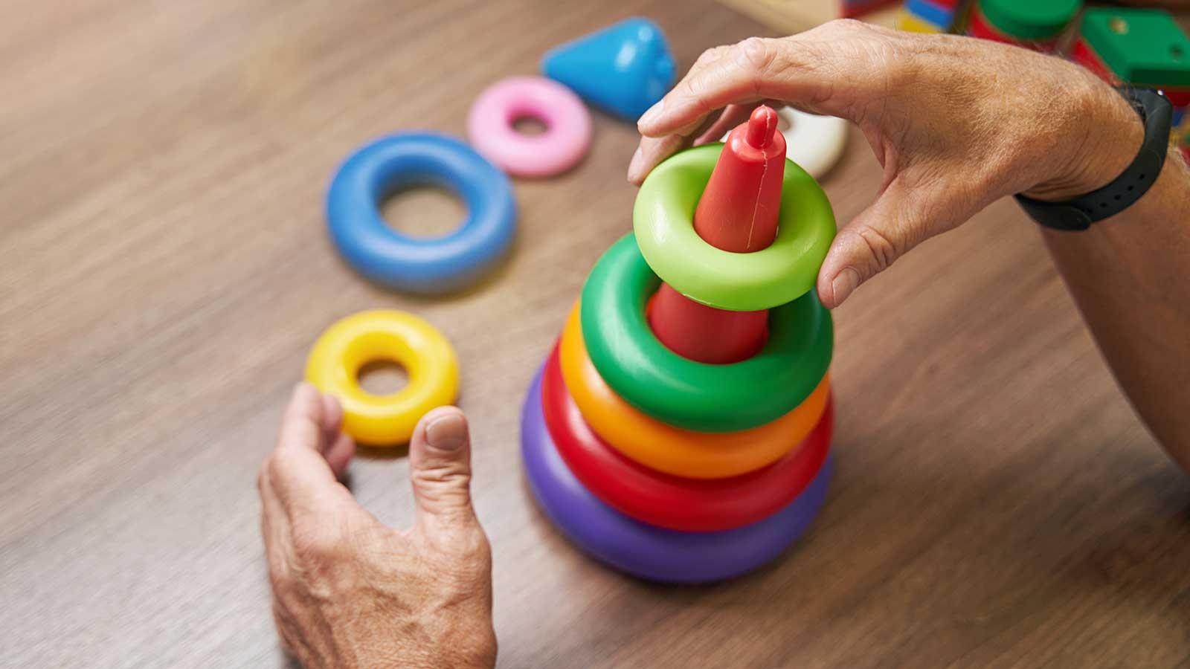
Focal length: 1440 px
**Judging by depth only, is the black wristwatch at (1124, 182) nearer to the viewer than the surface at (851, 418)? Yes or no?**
Yes

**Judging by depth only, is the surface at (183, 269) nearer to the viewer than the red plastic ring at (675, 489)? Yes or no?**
No

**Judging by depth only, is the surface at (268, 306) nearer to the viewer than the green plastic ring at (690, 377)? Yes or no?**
No

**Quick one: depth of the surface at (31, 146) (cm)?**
It's about 72 centimetres away.

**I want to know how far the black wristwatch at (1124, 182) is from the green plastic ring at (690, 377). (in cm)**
Just about 18 centimetres.

